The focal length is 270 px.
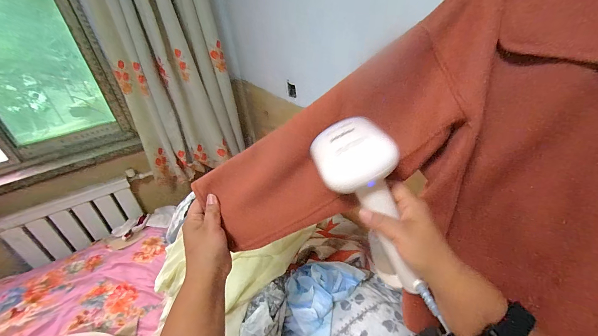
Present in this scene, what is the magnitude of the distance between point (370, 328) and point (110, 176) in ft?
4.789

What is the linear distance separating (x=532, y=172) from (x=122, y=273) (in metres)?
1.490

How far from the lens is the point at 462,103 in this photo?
1.098ft

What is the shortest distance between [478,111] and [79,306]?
1.488m

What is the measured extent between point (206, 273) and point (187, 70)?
3.747 ft

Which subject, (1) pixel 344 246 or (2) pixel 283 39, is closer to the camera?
(1) pixel 344 246

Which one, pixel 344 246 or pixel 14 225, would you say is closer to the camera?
pixel 344 246

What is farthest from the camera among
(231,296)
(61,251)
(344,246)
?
(61,251)

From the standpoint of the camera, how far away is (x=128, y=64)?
1.203 m

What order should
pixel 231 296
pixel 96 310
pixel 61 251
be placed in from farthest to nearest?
pixel 61 251 → pixel 96 310 → pixel 231 296

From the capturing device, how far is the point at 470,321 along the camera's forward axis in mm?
280

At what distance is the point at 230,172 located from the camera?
0.425m

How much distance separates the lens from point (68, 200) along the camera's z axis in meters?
1.360

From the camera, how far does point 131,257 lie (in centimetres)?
125.5

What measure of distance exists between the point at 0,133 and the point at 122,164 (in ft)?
1.616

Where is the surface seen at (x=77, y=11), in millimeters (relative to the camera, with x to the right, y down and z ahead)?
(-1015, -715, 1221)

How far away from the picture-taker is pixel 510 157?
1.356ft

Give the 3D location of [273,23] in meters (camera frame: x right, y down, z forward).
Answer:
(-0.139, -0.795, 1.465)

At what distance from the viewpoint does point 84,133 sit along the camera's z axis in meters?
1.368

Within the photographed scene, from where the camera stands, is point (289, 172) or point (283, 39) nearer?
point (289, 172)

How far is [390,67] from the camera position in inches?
14.34

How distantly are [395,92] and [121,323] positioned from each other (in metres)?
1.261

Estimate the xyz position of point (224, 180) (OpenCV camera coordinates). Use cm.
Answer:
(-11.9, 2.1, 42.4)
